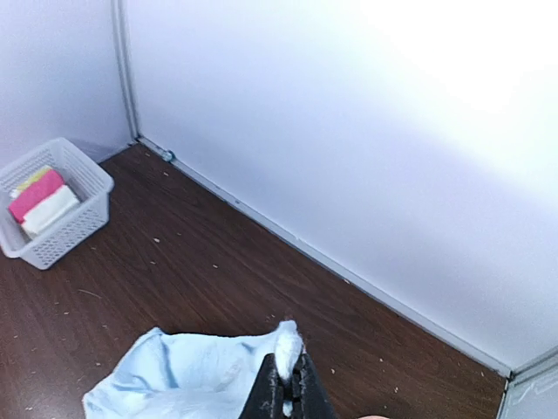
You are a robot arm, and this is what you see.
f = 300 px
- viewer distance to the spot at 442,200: 38.3 centimetres
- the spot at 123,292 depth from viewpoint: 46.5 centimetres
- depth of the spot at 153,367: 34.6 centimetres
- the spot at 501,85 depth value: 25.7 centimetres
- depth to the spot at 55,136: 62.5 centimetres
